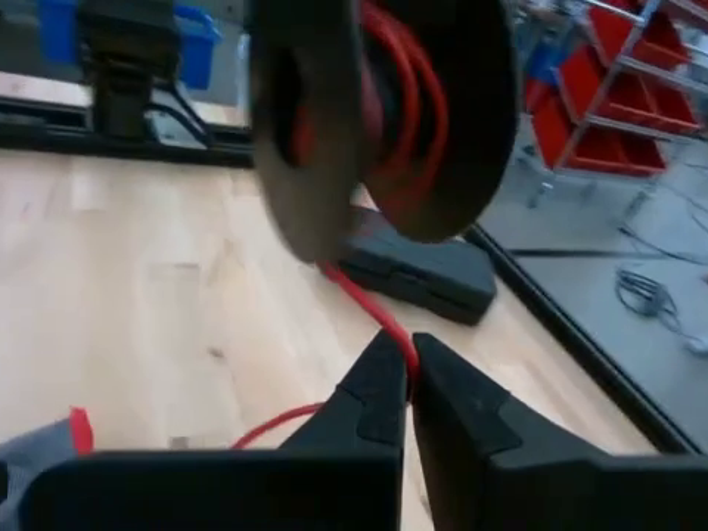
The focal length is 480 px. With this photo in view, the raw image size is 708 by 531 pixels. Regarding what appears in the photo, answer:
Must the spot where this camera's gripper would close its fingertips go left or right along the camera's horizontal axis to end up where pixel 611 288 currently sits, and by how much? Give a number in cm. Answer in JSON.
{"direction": "right", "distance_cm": 126.4}

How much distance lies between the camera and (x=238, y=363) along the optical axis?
0.32m

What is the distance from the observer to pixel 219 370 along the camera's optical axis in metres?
0.31

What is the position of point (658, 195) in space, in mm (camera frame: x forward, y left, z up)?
(3909, -2546, 586)

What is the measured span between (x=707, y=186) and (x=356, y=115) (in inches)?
211.97

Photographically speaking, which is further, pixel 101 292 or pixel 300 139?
pixel 101 292

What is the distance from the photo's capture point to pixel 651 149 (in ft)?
10.42

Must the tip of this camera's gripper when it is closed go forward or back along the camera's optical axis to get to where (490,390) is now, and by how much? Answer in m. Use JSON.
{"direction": "back", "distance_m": 0.034}

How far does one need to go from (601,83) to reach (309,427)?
9.906ft

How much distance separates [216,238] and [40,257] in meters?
0.13

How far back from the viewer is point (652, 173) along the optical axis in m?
3.16

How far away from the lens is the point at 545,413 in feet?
1.22

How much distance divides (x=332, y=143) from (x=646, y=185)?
392.7cm

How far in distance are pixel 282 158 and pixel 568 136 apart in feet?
9.88

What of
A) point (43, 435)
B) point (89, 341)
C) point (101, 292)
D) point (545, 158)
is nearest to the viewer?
point (43, 435)

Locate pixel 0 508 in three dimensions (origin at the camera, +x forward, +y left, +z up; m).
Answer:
(0.199, 0.147, -0.101)

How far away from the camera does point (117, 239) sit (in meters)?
0.38

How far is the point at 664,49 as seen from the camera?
101.42 inches

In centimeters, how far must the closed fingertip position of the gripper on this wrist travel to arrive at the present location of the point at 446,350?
1.7

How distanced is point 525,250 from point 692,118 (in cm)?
177.5

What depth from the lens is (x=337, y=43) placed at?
0.274 ft

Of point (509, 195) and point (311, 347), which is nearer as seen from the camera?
point (311, 347)

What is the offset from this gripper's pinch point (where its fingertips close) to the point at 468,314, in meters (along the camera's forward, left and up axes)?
(0.316, -0.089, -0.025)

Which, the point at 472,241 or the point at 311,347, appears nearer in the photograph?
the point at 311,347

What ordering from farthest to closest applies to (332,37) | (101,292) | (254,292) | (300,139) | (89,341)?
(254,292)
(101,292)
(89,341)
(300,139)
(332,37)

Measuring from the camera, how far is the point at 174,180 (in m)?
0.48

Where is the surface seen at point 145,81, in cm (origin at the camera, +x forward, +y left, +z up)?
(45.9, 20.0, 17.6)
